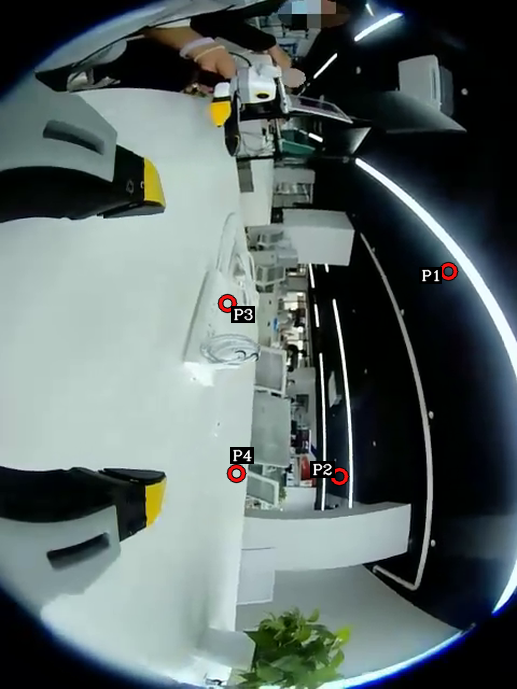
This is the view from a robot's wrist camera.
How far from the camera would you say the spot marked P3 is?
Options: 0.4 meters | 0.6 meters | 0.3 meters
0.6 meters

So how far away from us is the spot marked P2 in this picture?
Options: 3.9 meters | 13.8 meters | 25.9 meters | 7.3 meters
3.9 meters

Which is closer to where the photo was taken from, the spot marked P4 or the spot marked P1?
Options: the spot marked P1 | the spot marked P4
the spot marked P4

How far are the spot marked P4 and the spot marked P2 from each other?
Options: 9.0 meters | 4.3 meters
4.3 meters

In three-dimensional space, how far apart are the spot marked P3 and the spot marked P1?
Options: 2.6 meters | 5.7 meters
2.6 meters

